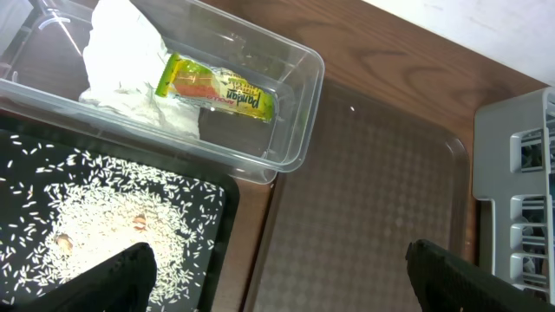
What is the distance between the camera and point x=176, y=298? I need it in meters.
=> 0.302
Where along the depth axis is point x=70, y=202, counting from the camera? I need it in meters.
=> 0.291
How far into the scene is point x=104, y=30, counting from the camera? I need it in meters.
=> 0.294
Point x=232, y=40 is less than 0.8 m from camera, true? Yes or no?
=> Yes.
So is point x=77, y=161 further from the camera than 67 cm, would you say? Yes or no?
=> No.
